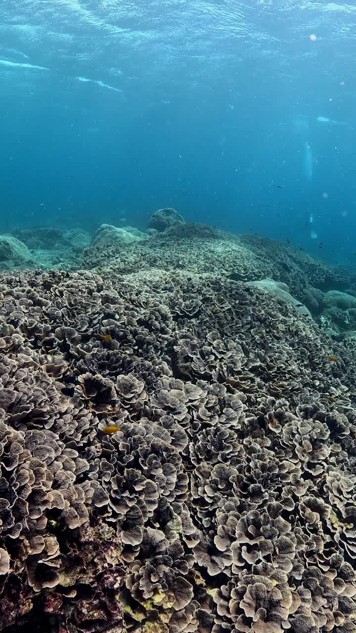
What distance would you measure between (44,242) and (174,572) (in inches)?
1127

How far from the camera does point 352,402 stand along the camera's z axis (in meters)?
7.06

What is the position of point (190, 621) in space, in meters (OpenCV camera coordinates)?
(0.12, 2.80, 3.02)

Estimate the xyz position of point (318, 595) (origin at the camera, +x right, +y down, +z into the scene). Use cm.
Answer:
(142, 282, 334)

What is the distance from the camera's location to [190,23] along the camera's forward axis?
2977cm

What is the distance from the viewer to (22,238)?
2905 cm

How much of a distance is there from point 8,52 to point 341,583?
175 ft

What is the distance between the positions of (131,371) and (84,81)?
60.7 meters

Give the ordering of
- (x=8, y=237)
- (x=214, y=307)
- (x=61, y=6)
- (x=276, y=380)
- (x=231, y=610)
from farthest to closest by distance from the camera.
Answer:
(x=61, y=6) → (x=8, y=237) → (x=214, y=307) → (x=276, y=380) → (x=231, y=610)

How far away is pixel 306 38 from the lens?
1146 inches

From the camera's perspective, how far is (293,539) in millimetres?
3572

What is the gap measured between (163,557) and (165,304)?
536 cm

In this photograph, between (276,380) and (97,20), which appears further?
(97,20)

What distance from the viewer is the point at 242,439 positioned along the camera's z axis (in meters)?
4.80

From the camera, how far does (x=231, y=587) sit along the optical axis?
3.26 meters

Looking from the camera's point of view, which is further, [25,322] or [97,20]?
[97,20]

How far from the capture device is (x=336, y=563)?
3672 millimetres

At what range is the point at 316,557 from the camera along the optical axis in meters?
3.66

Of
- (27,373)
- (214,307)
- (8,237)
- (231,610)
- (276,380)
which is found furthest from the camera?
(8,237)

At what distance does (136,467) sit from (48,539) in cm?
125

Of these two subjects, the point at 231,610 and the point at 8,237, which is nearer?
the point at 231,610

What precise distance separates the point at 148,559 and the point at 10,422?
1.88 metres

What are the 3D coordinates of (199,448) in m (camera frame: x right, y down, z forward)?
(0.29, 1.76, 4.38)
